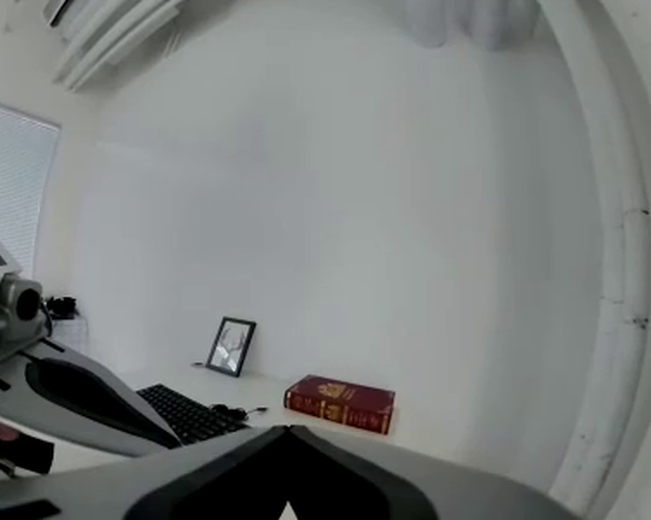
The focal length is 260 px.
Question: what is the distance from camera to the point at column 95, row 171 minus the distance to the point at column 394, row 120
Answer: 779 millimetres

Question: What distance separates the point at column 227, row 177 from the point at column 95, row 171?
Answer: 1539 millimetres

Question: The point at column 346, row 346 is how far from the camera?
Answer: 760 millimetres

Question: Guess how far the point at column 227, row 177 is from the lens.
Answer: 1037 millimetres

